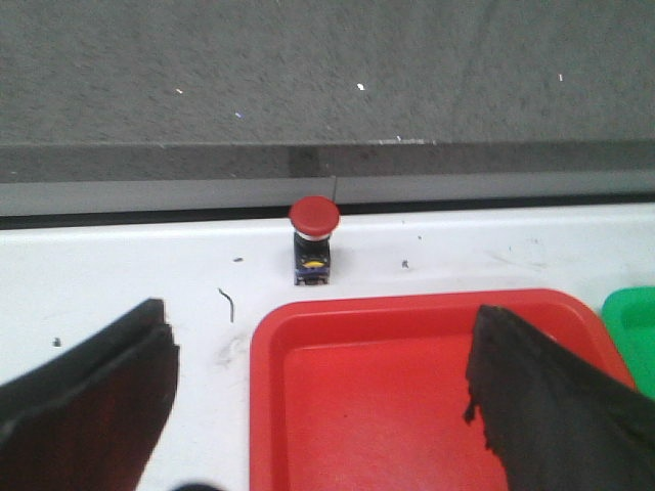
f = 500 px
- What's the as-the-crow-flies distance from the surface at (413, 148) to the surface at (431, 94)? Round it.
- 0.07 m
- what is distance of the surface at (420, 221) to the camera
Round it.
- 0.48 m
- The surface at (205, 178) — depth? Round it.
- 0.42 m
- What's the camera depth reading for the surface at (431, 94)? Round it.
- 0.46 m
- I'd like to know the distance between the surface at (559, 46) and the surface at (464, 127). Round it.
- 0.20 m
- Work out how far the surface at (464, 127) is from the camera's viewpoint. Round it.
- 0.43 m
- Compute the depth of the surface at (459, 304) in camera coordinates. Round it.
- 0.39 m
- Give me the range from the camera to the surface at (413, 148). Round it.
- 0.42 m
